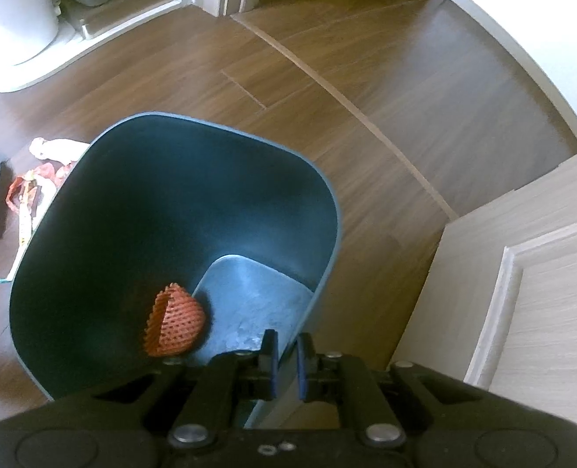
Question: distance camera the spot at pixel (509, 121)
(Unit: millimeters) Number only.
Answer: 892

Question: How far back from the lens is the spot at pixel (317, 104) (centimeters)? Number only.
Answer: 67.1

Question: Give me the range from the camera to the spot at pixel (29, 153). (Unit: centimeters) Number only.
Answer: 48.6

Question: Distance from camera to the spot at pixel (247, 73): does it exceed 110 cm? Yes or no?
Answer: No

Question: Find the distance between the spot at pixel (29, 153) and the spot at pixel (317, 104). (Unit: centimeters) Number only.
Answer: 63.3

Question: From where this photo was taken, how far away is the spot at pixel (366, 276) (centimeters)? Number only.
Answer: 56.3

